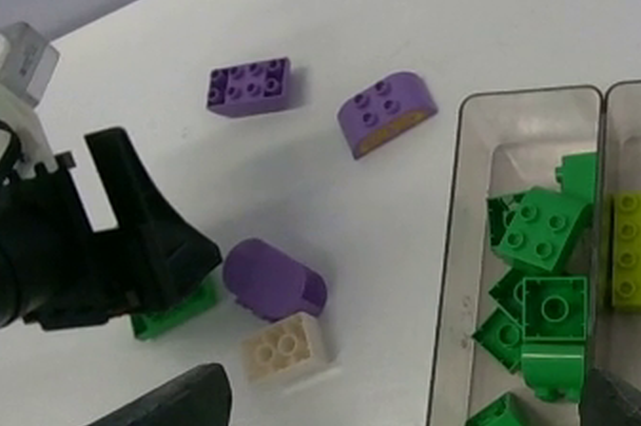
If the tan brick located at column 284, row 347 moves right, does it get farther from the gripper? (Y/N) N.
Does a forward translation of 10 cm carry the gripper's fingertips past the point level with the tan brick located at column 284, row 347? (Y/N) N.
